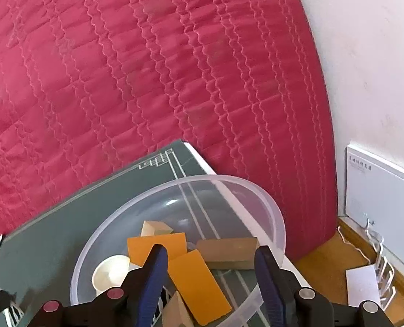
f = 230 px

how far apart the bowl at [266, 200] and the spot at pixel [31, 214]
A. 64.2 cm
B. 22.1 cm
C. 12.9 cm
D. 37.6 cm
A
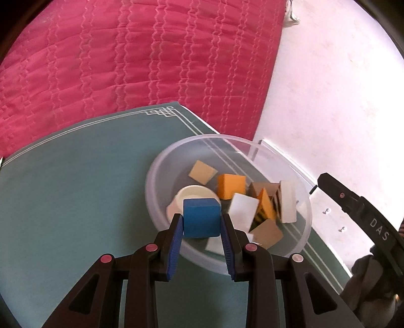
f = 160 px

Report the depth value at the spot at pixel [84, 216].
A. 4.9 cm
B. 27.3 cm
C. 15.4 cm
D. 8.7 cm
C
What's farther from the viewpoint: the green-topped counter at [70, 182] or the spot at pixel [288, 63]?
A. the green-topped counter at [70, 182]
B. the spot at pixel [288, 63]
B
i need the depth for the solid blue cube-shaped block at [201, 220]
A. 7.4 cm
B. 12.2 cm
B
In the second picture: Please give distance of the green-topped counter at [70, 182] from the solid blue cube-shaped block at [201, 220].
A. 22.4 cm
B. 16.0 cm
A
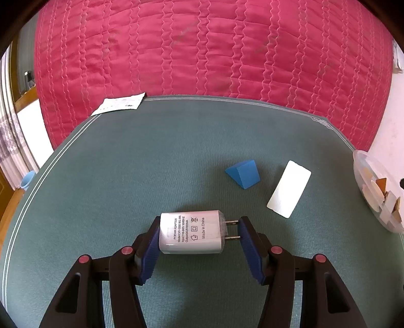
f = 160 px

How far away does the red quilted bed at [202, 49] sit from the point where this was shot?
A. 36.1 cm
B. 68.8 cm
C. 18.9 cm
A
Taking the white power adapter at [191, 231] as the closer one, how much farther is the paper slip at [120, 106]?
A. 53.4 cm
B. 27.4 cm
B
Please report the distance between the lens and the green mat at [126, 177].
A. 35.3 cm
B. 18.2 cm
B
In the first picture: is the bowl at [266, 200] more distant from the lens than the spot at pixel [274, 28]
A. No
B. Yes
A
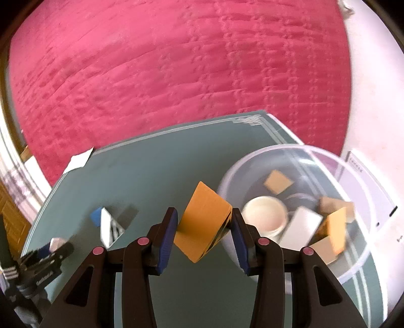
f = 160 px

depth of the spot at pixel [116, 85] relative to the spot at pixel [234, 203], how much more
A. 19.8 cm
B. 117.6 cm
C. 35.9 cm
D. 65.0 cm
A
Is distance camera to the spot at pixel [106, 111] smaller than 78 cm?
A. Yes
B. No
A
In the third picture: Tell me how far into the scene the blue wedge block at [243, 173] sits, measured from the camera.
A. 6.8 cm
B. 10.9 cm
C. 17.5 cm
C
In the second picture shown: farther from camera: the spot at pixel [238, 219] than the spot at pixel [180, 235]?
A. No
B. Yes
B
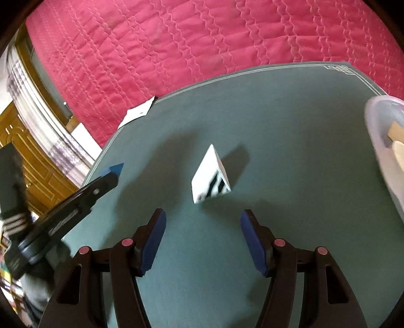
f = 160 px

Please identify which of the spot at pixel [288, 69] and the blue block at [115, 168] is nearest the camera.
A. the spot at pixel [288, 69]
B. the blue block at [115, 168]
B
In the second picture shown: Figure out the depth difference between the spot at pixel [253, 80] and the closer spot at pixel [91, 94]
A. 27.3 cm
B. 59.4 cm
A
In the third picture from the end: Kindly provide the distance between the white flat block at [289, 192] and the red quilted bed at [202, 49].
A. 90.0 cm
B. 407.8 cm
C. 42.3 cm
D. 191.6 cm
C
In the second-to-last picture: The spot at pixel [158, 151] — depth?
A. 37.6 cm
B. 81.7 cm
A
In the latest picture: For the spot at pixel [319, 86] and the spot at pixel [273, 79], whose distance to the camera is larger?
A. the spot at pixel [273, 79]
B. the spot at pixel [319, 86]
A
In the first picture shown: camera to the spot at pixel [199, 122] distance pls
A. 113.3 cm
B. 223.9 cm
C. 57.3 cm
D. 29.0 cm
C
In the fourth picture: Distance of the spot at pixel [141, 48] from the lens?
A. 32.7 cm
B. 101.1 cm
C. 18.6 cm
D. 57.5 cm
A
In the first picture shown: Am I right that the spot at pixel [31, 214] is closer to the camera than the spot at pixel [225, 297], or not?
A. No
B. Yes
A
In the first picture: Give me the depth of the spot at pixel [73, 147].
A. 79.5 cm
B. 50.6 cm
B
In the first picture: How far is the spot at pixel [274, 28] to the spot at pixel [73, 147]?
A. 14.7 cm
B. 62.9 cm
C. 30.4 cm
B
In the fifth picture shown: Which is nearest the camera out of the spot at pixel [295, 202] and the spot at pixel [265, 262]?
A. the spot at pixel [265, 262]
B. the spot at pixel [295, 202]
A
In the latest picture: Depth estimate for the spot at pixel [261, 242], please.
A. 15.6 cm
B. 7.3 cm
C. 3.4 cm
B
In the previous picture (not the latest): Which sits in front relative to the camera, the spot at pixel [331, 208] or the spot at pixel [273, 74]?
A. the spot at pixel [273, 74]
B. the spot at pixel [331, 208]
B
